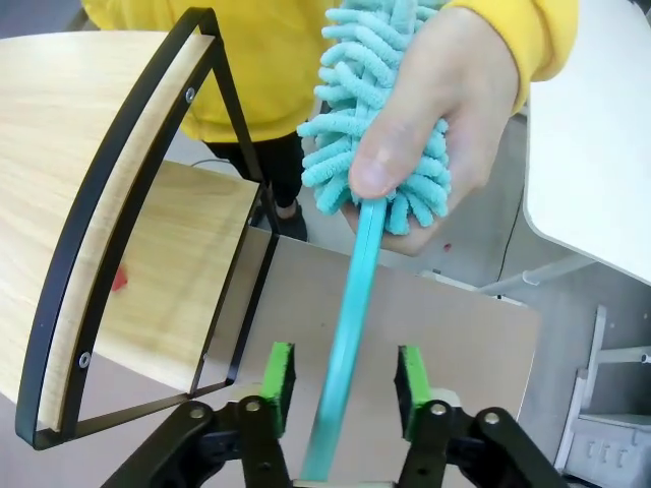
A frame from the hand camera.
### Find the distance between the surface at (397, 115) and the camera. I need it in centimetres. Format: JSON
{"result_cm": 12.8}

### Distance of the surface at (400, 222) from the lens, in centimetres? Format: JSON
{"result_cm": 14.8}

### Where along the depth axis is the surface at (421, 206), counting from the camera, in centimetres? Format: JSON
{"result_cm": 14.8}

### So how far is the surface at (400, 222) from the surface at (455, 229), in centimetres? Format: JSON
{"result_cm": 137.2}

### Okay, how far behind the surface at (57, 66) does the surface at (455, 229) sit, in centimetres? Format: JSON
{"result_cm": 127.1}

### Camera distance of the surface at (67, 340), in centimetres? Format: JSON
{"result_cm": 11.8}

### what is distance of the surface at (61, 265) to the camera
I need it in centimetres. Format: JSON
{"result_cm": 10.8}

